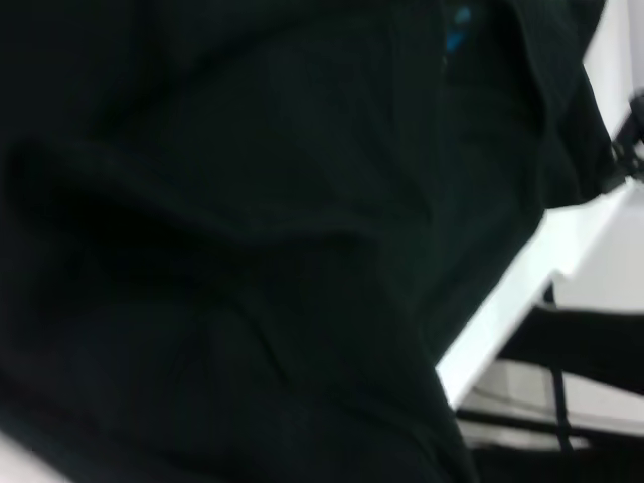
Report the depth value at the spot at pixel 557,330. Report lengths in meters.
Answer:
Estimated at 1.172 m.
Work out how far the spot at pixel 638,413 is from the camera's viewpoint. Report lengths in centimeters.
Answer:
139.2 cm or so.
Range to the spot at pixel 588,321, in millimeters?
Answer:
It's roughly 1141 mm from the lens.
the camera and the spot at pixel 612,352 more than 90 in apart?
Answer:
No.
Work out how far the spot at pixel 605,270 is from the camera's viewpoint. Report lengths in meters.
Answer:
1.484 m.
